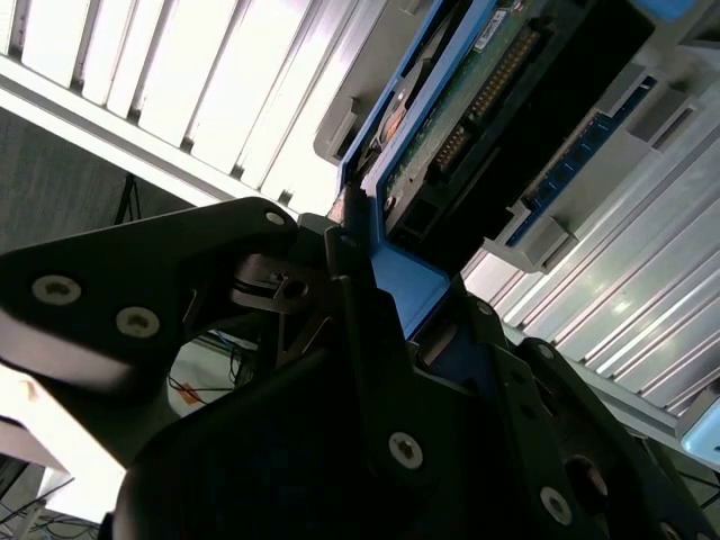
Which of the spot at (351, 281) and the spot at (60, 349) is at the greater distance from the camera? Use a full sentence.
Of the two, the spot at (351, 281) and the spot at (60, 349), the farther is the spot at (351, 281).
Tell me the distance from the viewpoint to the spot at (692, 404). Use a full sentence.
From the viewpoint of this photo, the spot at (692, 404) is 42.7 cm away.
Looking at this photo, would you say the spot at (655, 46) is nearer to the camera than the spot at (141, 126)? Reply YES or NO.
YES.
How far is the spot at (655, 153) from me, looking through this camera? Use a full sentence.
The spot at (655, 153) is at a depth of 31.5 cm.
Checking: how far is the spot at (635, 95) from my camera right now? Use a full sentence.
Relative to the camera, the spot at (635, 95) sits at a depth of 27.0 cm.
The spot at (655, 153) and the spot at (635, 95): distance? Use a full sentence.
Measured in 3D, the distance from the spot at (655, 153) to the spot at (635, 95) is 6.7 cm.
Say how far the spot at (60, 349) is from the spot at (351, 281). Use a full sentence.
Measured in 3D, the distance from the spot at (60, 349) to the spot at (351, 281) is 5.4 cm.
